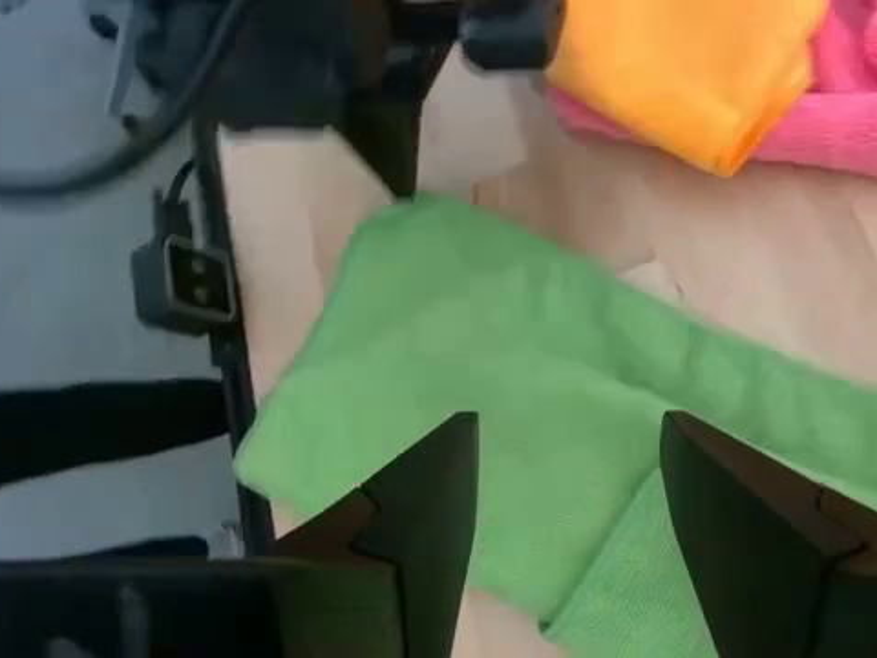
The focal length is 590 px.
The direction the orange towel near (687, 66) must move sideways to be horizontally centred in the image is left.
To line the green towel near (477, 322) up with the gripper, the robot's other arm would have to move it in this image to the right.
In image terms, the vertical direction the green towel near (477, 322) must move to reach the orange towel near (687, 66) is up.
